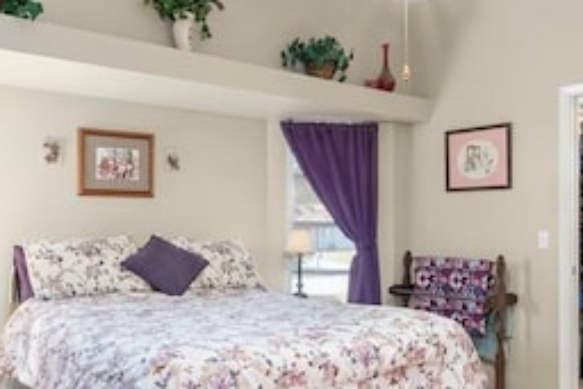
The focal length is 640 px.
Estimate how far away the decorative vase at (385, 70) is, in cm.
496.5
